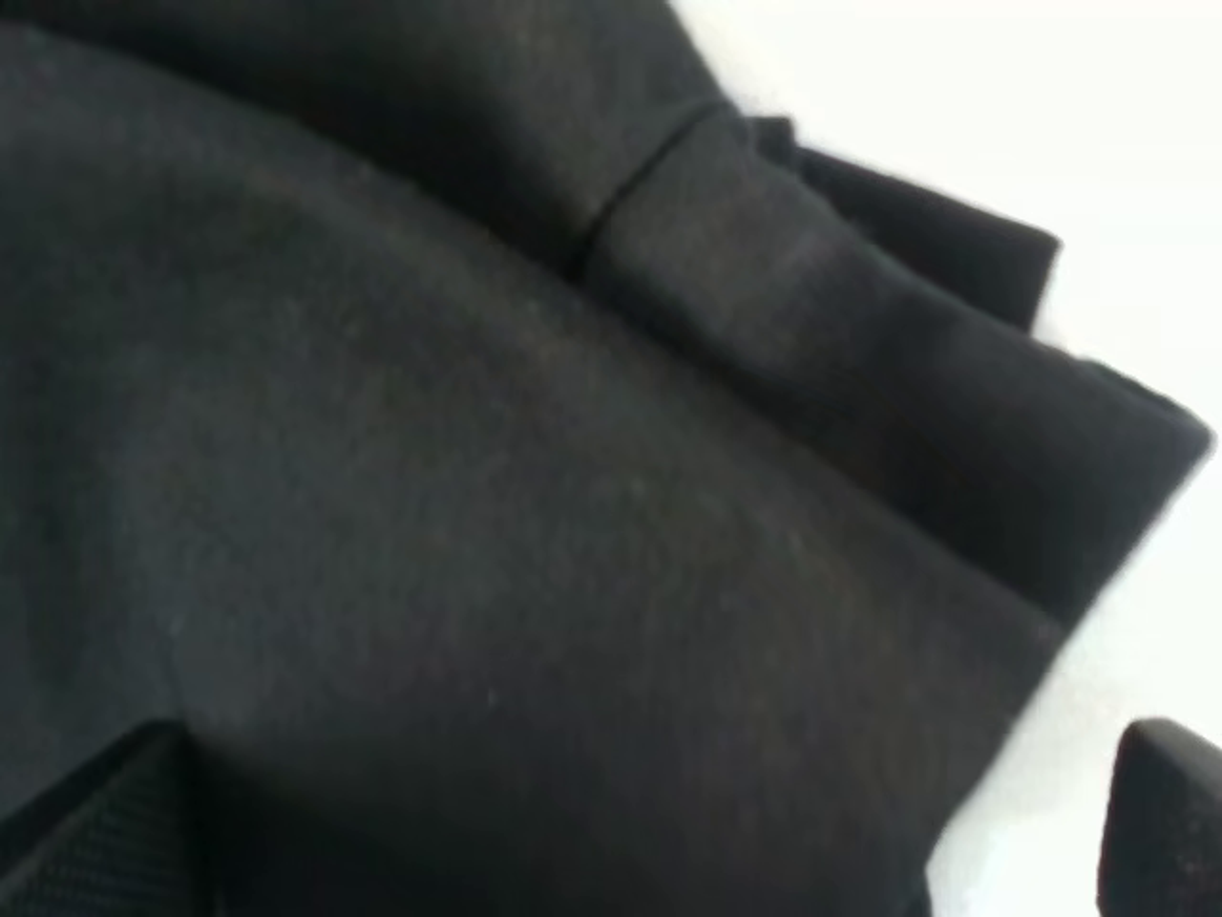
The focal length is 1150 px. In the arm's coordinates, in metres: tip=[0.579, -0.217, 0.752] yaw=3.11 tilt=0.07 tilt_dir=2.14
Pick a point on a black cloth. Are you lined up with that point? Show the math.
Black cloth: pixel (579, 516)
Where the gripper would land: (651, 761)
Gap right in the image ≈ -0.007 m
Gap up in the image ≈ 0.026 m
Image right, in the arm's axes = (cos(yaw), sin(yaw)) = (cos(3.11), sin(3.11)) = (-1.000, 0.032)
Image up, in the arm's axes = (-sin(yaw), cos(yaw)) = (-0.032, -1.000)
Move = gap right * image right + gap up * image up = -0.007 * (-1.000, 0.032) + 0.026 * (-0.032, -1.000) = (0.006, -0.026) m
Goal = tip + move = (0.579, -0.217) + (0.006, -0.026) = (0.585, -0.243) m
Length of the move = sqrt(0.006^2 + (-0.026)^2) = 0.027 m
Lined up (within 0.02 m)? 0.027 >= 0.02, so no
